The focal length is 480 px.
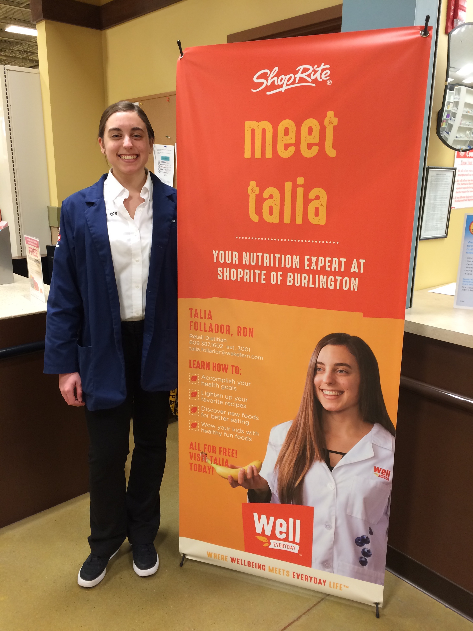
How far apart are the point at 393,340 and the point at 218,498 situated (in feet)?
2.77

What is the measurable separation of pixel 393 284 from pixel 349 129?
452mm

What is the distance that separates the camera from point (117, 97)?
13.1 feet

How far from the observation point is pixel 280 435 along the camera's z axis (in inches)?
63.2

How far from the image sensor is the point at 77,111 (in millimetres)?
4066

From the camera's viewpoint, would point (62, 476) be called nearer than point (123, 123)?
No

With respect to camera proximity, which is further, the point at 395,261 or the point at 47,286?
the point at 47,286

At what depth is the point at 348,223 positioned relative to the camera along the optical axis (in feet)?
4.60

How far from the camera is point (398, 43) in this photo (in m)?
1.27

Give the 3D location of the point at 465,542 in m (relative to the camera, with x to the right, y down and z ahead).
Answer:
(0.77, 0.76, 1.62)

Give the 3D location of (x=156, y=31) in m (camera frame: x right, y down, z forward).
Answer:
(-0.57, -2.02, 3.44)

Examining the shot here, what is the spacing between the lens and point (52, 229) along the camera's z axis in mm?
4266

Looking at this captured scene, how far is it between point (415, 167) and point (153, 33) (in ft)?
9.47

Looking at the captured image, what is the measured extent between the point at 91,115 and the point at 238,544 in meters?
3.72

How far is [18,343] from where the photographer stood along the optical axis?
199cm

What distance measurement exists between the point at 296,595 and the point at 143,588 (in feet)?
1.82

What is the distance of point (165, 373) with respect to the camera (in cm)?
170

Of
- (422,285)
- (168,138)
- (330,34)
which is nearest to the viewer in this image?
(330,34)

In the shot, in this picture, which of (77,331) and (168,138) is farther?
(168,138)

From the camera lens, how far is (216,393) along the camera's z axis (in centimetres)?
167

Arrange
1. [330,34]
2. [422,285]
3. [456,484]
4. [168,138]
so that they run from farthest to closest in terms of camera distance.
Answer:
[168,138] > [422,285] > [456,484] > [330,34]

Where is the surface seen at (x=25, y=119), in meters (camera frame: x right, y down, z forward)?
(-1.72, -1.59, 3.95)

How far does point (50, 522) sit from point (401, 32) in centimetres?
223
